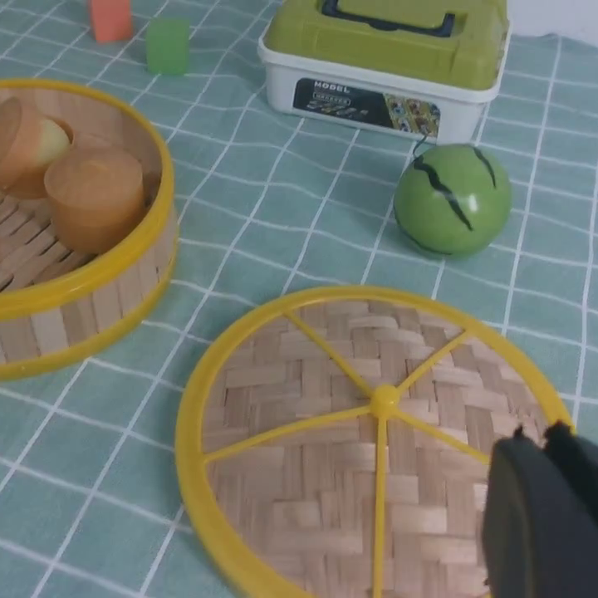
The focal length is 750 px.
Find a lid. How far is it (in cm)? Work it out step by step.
Position in the image: (433, 40)
Opposite edges: (266, 44), (505, 44)
Size in the image = 505 - 266 = 239 px
Physical size ~ 18.0 cm
Distance = focal length * physical size / size in the image = 750 * 18.0 / 239 = 56.5 cm
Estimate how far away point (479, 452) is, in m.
0.39
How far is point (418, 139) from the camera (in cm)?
60.1
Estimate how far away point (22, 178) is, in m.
0.52
